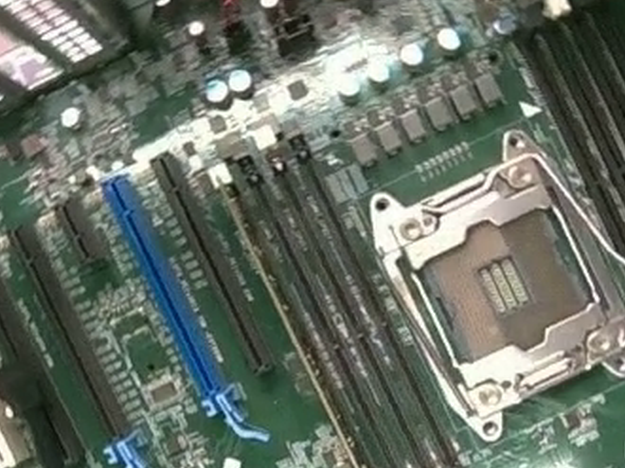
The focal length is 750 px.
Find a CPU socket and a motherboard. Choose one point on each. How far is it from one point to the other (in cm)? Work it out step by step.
CPU socket: pixel (495, 264), depth ≈ 28.6 cm
Motherboard: pixel (385, 234), depth ≈ 28.7 cm
Offset across the image ≈ 4.4 cm
Depth offset = 28.7 - 28.6 = 0.1 cm
Distance = √(offset across the image² + depth offset²) = √(4.4² + 0.1²) = 4.4 cm
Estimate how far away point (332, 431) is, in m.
0.289
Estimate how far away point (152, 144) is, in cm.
29.0
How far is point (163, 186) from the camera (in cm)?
28.2
